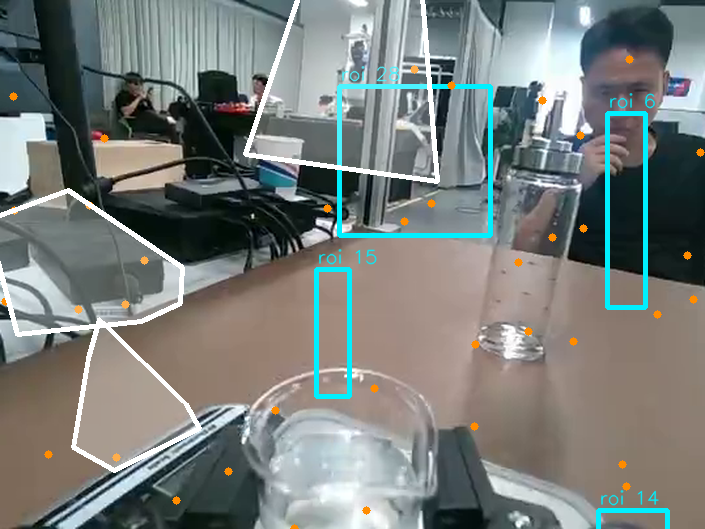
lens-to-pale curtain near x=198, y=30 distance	609.3 cm
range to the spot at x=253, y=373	35.1 cm
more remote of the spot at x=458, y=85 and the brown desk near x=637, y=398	The spot at x=458, y=85
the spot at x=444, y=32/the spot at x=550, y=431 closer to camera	The spot at x=550, y=431
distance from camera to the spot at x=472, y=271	64.2 cm
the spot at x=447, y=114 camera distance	620.2 cm
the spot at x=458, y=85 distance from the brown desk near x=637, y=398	619.4 cm
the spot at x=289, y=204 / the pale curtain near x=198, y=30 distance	622.6 cm
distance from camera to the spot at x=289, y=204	71.9 cm
